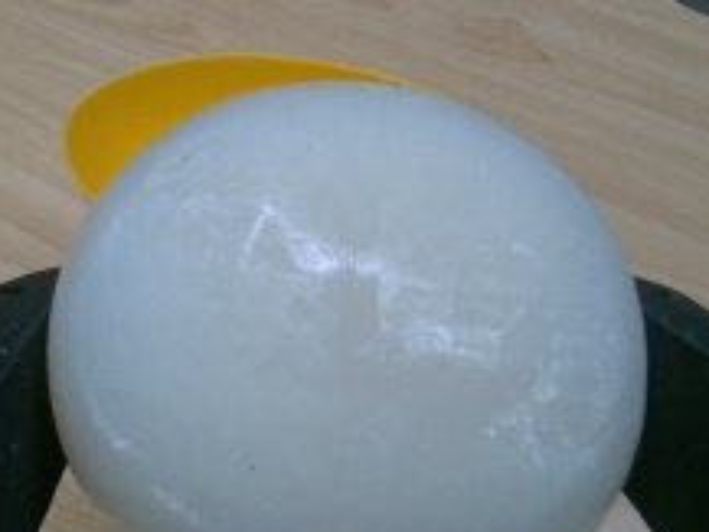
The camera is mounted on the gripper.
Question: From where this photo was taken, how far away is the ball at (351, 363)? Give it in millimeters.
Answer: 68 millimeters.

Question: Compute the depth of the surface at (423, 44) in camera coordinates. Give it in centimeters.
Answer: The camera is 29.2 centimeters from the surface at (423, 44).

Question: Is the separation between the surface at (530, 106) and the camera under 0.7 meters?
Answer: Yep.

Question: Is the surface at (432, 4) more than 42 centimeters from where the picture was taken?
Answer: Nope.

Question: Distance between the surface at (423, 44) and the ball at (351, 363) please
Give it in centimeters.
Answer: ~24.5 centimeters

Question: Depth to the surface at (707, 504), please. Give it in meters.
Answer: It's roughly 0.081 meters from the lens.

